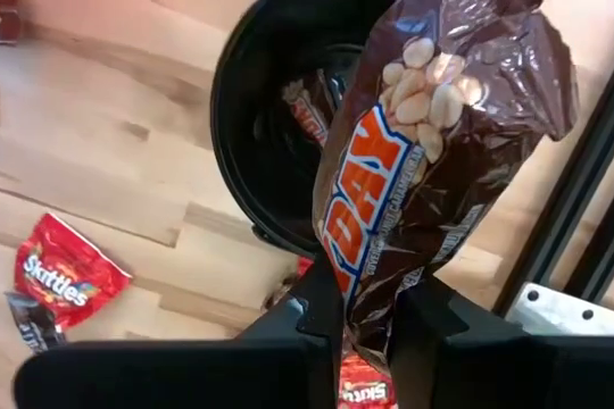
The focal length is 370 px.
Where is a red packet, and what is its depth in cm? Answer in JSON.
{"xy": [68, 276], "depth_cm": 29.2}
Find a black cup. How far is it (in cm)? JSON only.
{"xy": [260, 55], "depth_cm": 19.4}
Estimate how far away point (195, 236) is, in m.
0.304
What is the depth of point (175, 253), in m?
0.307
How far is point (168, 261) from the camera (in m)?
0.308
